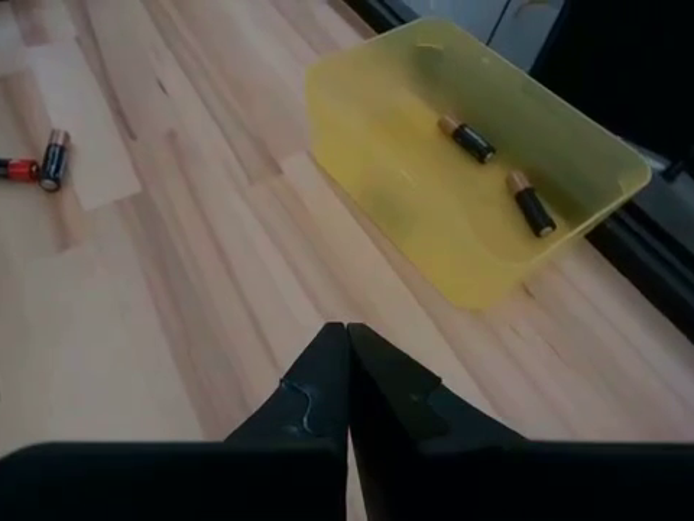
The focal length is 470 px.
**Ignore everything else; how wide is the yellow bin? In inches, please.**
7.4 in

